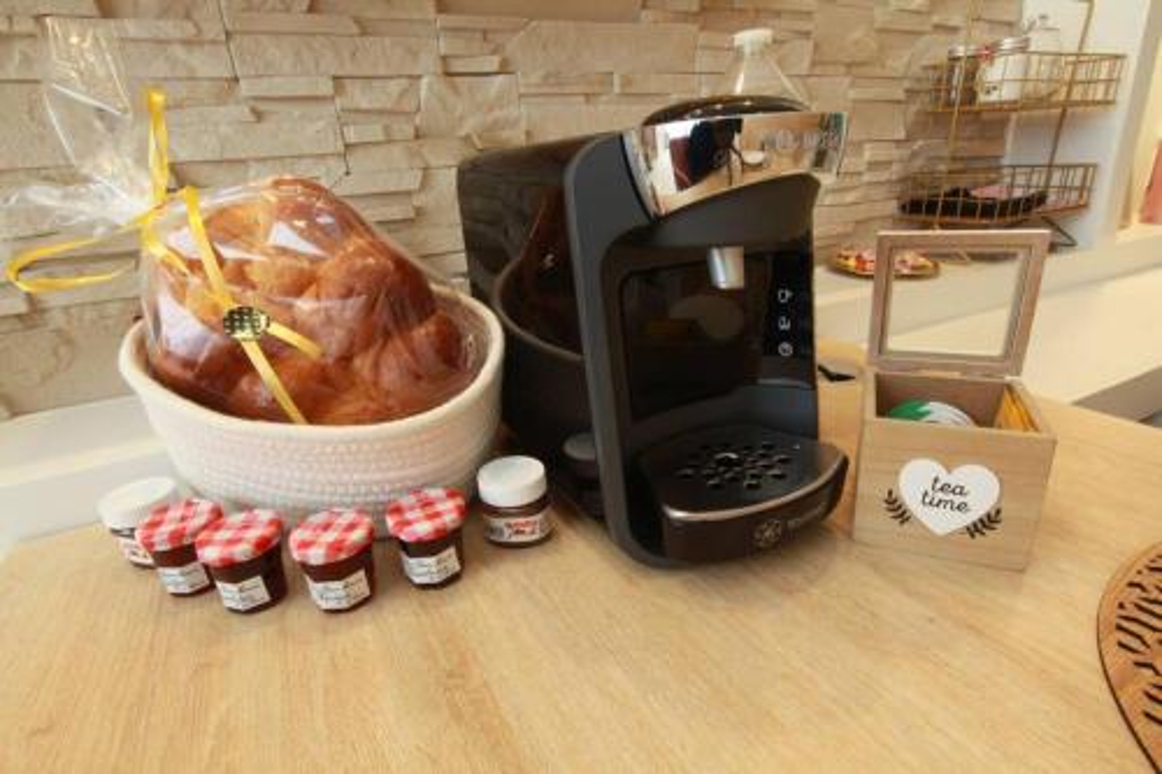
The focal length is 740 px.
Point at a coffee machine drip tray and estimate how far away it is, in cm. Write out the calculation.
Position in the image: (737, 489)
Endpoints: (654, 498), (842, 475)
Apparent span = √((842 − 654)² + (498 − 475)²) = 189 px
Physical span ≈ 11.4 cm
Distance from the camera = focal length × physical span / apparent span = 740 × 11.4 / 189 = 44.6 cm
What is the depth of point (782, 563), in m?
0.460
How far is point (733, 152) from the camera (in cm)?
35.4
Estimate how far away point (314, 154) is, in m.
0.653
